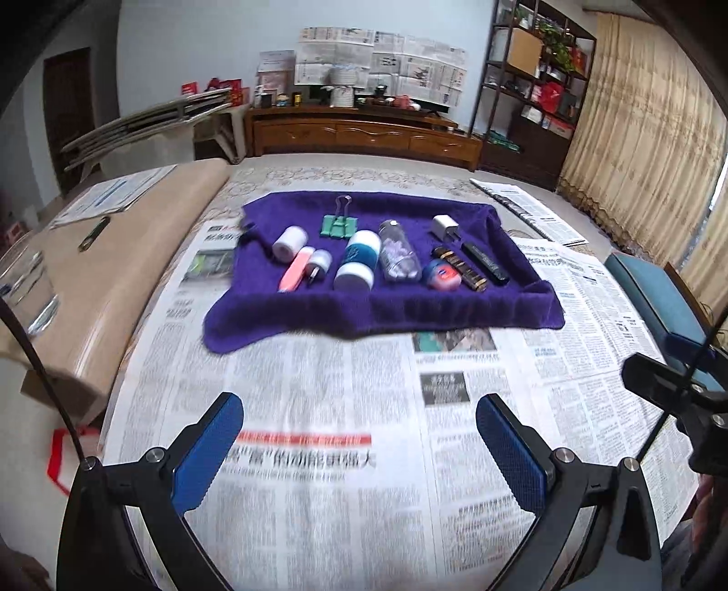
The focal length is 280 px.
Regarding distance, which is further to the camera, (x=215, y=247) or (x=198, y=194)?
(x=198, y=194)

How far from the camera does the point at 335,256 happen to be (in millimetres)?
317

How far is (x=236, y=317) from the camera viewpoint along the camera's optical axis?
0.221 meters

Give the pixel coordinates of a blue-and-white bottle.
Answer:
(359, 260)

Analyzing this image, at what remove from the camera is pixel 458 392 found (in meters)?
0.221

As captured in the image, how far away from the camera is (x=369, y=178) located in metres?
0.506

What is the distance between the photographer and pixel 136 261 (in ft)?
0.788

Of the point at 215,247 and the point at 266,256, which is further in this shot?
the point at 215,247

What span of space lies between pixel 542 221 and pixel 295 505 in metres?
0.655

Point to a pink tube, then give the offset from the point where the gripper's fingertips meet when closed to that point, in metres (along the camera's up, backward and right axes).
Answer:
[297, 268], offset (0.083, -0.144, -0.062)

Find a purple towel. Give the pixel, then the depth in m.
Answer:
(377, 313), 0.239 m

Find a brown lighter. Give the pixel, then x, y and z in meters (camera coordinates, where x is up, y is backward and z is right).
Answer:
[460, 268], at (0.056, -0.309, 0.117)

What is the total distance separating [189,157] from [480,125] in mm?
2379

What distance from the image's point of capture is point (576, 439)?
0.190m

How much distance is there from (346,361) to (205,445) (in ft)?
0.530

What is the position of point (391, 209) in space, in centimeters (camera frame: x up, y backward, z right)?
(15.5, -38.5, 4.6)

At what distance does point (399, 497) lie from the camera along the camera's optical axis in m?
0.162

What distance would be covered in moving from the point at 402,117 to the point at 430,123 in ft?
0.825

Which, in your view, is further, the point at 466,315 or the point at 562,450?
the point at 466,315

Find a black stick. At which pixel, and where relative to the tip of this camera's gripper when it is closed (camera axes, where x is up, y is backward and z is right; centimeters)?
[486, 262], offset (10.3, -19.5, 16.1)

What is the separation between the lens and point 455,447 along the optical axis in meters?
0.188

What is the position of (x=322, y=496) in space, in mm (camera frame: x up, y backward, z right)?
(-120, -158, -25)

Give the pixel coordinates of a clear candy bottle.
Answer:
(399, 257)
